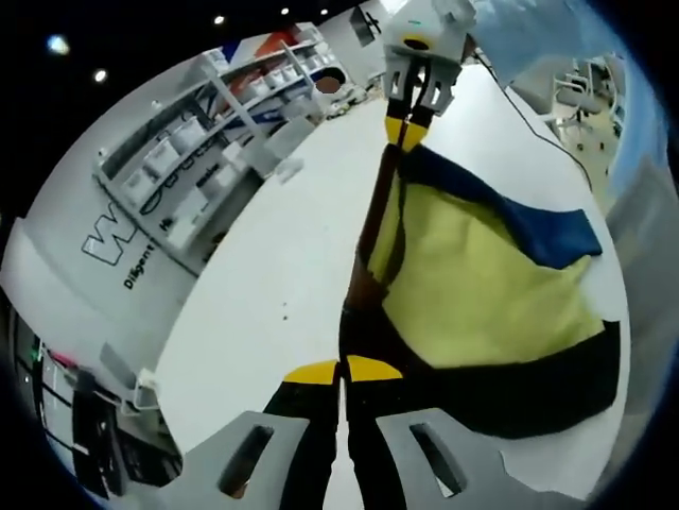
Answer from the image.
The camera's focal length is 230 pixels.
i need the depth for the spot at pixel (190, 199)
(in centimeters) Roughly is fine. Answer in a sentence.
The spot at pixel (190, 199) is at a depth of 179 cm.
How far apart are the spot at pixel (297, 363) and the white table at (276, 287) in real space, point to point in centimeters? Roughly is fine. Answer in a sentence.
The distance separating the spot at pixel (297, 363) and the white table at (276, 287) is roughly 20 cm.
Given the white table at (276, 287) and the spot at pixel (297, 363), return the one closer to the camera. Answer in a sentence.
Between the white table at (276, 287) and the spot at pixel (297, 363), the one that comes first in depth is the spot at pixel (297, 363).
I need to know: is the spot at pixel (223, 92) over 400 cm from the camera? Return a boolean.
false
